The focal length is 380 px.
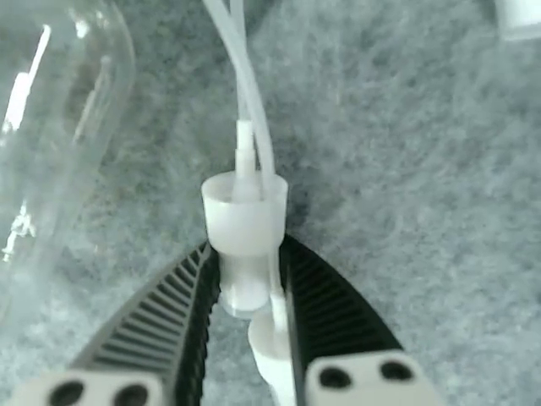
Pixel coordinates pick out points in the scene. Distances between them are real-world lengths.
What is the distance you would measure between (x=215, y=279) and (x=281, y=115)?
0.053 meters

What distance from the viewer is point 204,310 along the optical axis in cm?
10.3

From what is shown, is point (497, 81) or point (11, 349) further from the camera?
point (11, 349)

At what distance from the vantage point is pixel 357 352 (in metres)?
0.084

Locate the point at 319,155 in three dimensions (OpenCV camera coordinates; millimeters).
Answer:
(15, -15, 113)

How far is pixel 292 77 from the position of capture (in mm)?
105

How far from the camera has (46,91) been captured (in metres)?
0.112

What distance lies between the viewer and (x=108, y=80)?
0.110 m

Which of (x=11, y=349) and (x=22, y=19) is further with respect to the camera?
(x=11, y=349)

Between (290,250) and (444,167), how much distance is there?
0.171ft

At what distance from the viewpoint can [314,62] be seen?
0.103 meters

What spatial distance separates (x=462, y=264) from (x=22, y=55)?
0.148 metres

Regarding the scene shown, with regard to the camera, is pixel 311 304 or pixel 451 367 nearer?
pixel 311 304

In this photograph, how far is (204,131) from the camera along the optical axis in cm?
11.5

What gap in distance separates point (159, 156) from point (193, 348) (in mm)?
59

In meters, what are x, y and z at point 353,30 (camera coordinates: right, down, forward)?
(0.022, -0.046, 0.100)

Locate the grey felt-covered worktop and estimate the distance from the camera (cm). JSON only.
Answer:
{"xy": [406, 169], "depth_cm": 11.4}

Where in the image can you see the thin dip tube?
[252,110]

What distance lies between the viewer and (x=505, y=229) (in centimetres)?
12.1
